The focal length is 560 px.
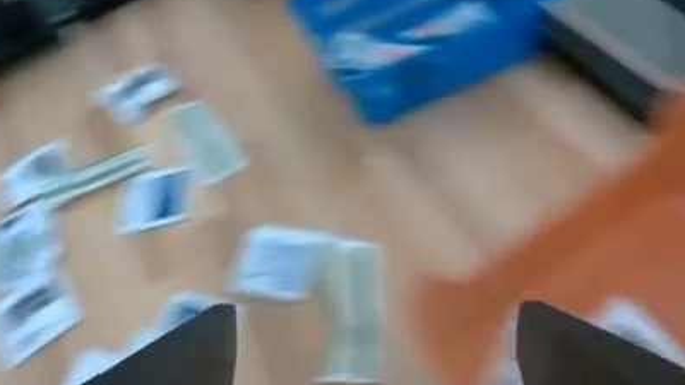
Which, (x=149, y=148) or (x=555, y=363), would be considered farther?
(x=149, y=148)

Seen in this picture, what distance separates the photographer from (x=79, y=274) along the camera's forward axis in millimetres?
372

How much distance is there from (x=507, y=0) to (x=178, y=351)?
39.4 cm

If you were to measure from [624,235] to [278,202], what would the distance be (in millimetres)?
209

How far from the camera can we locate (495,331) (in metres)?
0.288

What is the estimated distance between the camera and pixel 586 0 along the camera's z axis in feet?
5.380

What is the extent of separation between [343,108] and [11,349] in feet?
0.914

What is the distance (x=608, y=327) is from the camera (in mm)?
260

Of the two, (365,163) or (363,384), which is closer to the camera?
(363,384)

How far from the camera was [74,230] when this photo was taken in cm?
39.7

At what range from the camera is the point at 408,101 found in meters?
0.388

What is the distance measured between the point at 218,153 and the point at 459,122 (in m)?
0.175

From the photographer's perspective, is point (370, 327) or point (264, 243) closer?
point (370, 327)

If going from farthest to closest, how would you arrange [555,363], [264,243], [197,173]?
[197,173] > [264,243] > [555,363]

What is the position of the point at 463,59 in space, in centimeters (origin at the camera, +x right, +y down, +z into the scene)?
(8.0, -8.8, 37.5)

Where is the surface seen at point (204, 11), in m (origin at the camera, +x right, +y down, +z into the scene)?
(-0.129, -0.169, 0.525)

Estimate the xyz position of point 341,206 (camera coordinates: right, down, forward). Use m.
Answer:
(-0.001, 0.009, 0.362)

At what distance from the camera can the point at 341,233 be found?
1.147ft

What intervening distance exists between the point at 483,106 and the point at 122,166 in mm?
271

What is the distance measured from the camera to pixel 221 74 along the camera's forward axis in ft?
1.530

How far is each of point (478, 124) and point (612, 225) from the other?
0.370 ft

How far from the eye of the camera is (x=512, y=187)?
1.128 ft

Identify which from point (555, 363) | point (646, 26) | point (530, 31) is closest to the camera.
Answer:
point (555, 363)
